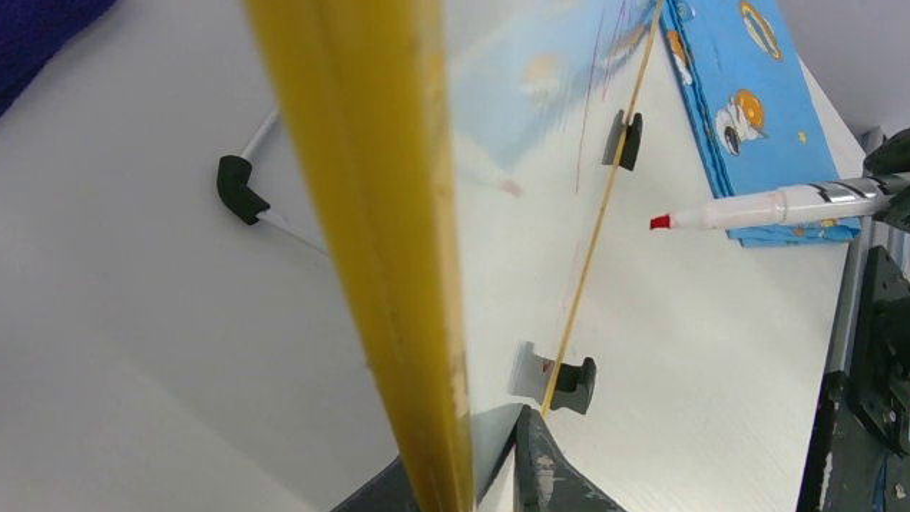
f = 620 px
lateral delta fingertips to the marker at (808,204)

Seen from the wrist camera, the marker at (808,204) is offset from the fingertips by 0.086 m right.

What forward advance puts the fingertips level with the marker at (808,204)?

Depth-wise, along the approach, the marker at (808,204) lies in front of the fingers by 0.048 m.

